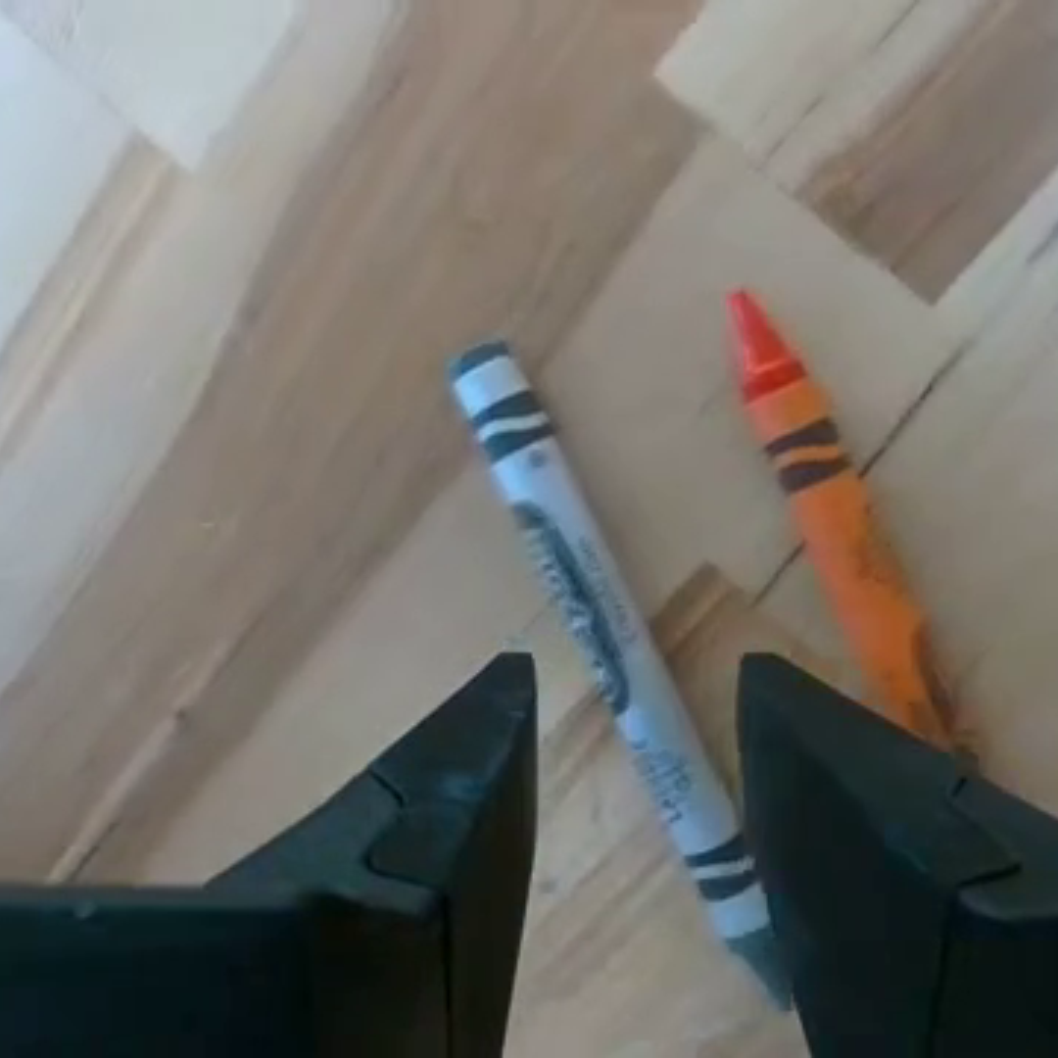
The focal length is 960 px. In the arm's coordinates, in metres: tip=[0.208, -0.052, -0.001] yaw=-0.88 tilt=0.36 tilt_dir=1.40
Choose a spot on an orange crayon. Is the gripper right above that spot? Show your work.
Orange crayon: pixel (871, 601)
Where the gripper would land: (660, 685)
Gap right in the image ≈ 0.025 m
Gap up in the image ≈ 0.012 m
Image right, in the arm's axes = (cos(yaw), sin(yaw)) = (cos(-0.88), sin(-0.88)) = (0.637, -0.771)
Image up, in the arm's axes = (-sin(yaw), cos(yaw)) = (0.771, 0.637)
Move = gap right × image right + gap up × image up = 0.025 × (0.637, -0.771) + 0.012 × (0.771, 0.637) = (0.025, -0.012) m
New position = tip + move = (0.208, -0.052) + (0.025, -0.012) = (0.233, -0.064) m
Length of the move = √(0.025² + (-0.012)²) = 0.028 m
Lined up (within 0.02 m)? 0.028 ≥ 0.02, so no
